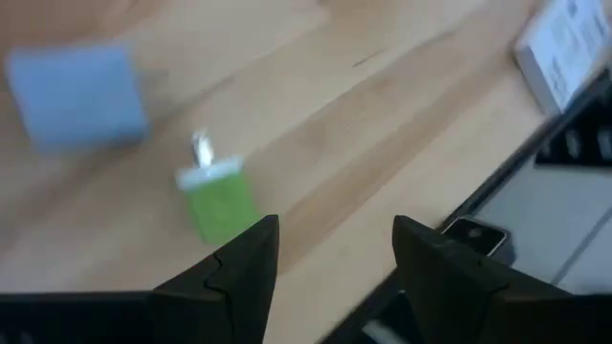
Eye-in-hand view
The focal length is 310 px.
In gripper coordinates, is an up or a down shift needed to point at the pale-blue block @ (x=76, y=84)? up
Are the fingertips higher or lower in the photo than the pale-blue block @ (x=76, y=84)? lower
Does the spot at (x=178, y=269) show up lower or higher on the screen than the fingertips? lower
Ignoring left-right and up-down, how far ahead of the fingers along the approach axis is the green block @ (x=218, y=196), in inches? about 1.8 inches
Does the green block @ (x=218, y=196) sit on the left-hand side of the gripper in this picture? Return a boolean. true
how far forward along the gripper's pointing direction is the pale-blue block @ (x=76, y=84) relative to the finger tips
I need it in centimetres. about 4.2 centimetres
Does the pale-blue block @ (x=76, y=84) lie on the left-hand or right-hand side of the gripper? left
